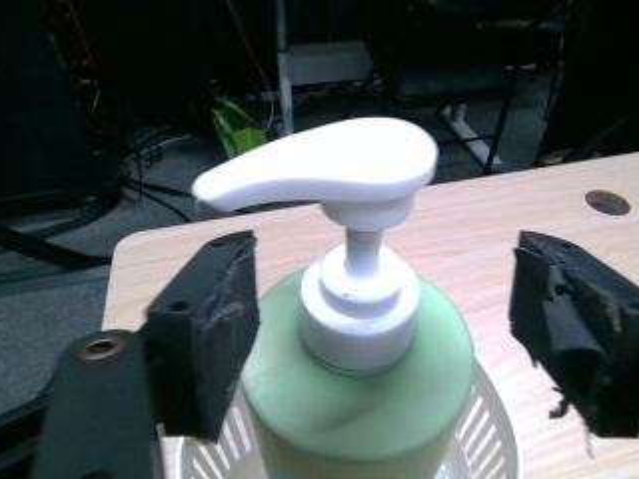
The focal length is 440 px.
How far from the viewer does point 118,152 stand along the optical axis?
169.2 centimetres

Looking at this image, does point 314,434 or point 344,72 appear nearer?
point 314,434

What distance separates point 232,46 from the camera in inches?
73.87

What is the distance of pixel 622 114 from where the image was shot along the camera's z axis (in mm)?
1351

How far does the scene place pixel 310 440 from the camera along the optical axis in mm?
122

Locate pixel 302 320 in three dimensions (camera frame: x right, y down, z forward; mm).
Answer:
(-5, 25, 132)

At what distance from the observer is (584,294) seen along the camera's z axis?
75 millimetres

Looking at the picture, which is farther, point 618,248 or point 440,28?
point 440,28

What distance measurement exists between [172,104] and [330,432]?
171.1cm

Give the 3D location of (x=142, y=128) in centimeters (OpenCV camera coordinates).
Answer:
(-76.5, -48.2, 193.7)

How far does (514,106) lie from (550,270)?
7.288 ft

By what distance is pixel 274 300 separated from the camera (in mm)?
148

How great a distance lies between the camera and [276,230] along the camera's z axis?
1.542 feet

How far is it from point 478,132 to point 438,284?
62.18 inches

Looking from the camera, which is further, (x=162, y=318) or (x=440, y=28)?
(x=440, y=28)

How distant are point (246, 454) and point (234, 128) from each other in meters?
1.24

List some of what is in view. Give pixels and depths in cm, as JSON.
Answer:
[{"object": "green bottle", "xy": [366, 390], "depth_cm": 12.8}]

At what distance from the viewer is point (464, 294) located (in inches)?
15.55
